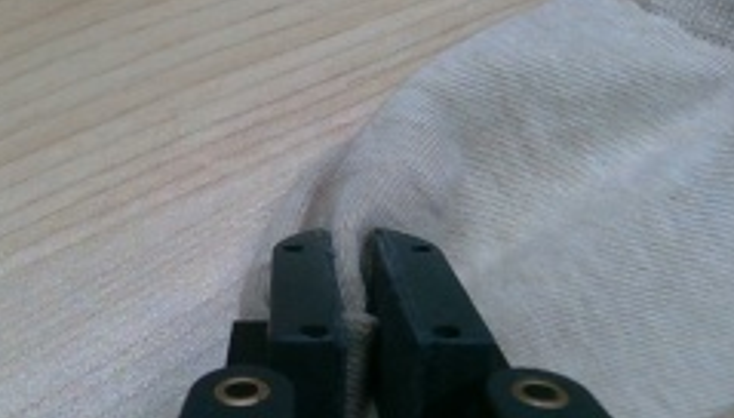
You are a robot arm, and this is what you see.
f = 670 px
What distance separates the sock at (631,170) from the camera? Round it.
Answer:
~5in
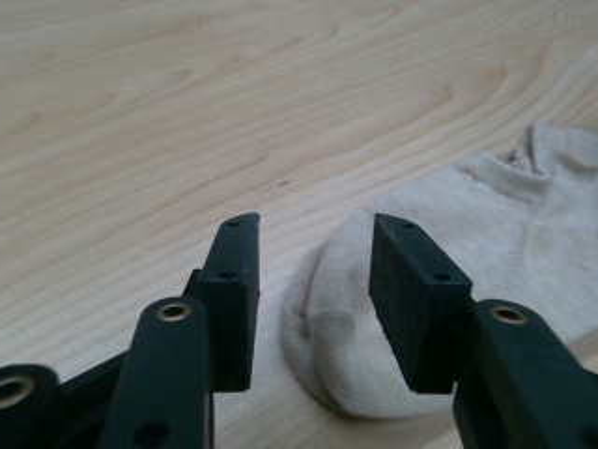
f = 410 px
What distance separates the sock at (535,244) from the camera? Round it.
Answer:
~7in
